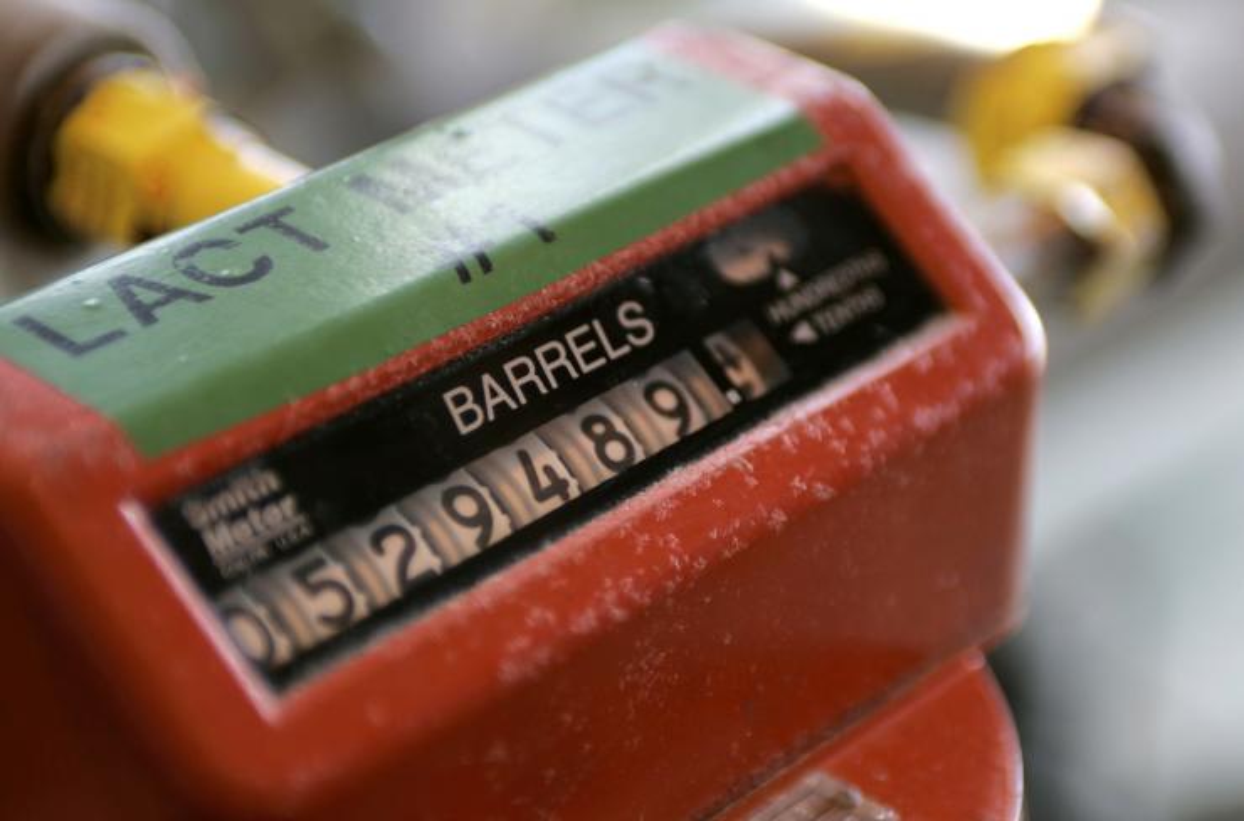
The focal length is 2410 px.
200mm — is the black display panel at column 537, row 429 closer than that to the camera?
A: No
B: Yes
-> A
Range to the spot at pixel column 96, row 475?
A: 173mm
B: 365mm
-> B
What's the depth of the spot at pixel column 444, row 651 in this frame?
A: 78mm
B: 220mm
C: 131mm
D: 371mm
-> D
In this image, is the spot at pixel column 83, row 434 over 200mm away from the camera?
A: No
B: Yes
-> B
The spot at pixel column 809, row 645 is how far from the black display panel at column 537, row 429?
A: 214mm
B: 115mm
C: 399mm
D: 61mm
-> D
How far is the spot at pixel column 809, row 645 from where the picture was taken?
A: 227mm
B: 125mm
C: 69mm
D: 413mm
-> D
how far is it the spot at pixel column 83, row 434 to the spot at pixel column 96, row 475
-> 7mm.
